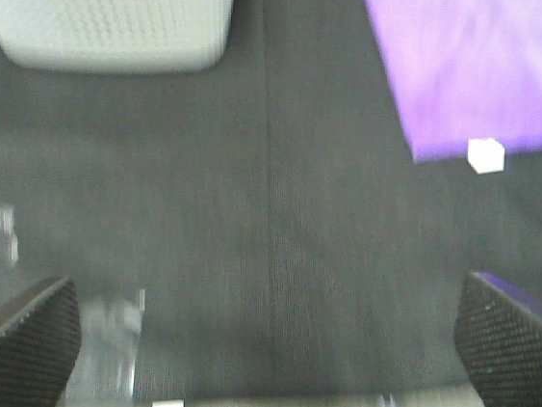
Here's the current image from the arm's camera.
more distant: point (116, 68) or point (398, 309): Point (116, 68).
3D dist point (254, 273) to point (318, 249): 4.9 centimetres.
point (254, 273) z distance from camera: 33.3 centimetres.
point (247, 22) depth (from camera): 41.1 centimetres.
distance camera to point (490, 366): 10.9 centimetres.
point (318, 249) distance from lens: 34.4 centimetres.
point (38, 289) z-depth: 10.7 centimetres.
